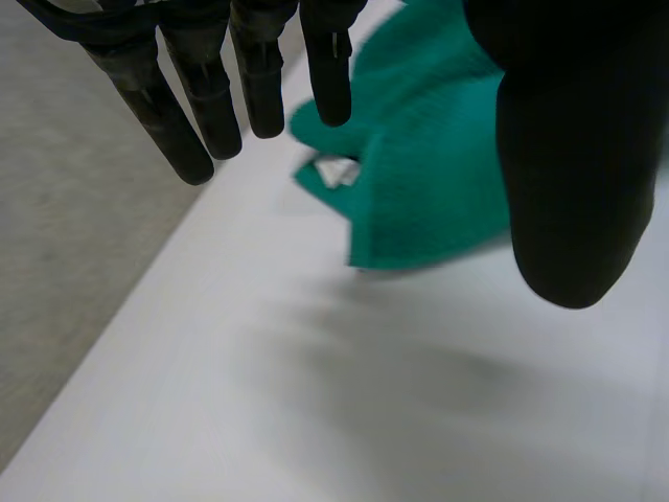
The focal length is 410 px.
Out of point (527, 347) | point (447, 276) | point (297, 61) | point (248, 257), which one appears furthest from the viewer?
point (297, 61)

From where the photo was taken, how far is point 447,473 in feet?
0.679

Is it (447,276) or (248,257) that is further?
(248,257)

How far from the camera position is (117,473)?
340mm

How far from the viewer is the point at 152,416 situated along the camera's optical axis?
361mm

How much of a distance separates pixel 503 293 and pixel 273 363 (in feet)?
0.591

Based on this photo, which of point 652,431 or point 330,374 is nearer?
point 652,431

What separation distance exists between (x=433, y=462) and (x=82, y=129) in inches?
20.74

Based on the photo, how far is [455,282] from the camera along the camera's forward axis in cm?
27.6

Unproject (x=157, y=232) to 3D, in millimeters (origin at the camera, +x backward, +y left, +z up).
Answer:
(-557, 243, 30)

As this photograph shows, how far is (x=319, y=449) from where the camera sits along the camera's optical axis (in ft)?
0.840

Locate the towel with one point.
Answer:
[429,168]

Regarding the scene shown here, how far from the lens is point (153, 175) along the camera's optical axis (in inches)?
21.77

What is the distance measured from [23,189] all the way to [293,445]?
16.66 inches

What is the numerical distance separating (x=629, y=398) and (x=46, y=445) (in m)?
0.515

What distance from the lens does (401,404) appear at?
0.801ft

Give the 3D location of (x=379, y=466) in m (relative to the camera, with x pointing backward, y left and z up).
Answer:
(-0.227, -0.025, -0.118)

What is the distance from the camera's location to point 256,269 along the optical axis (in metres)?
0.418
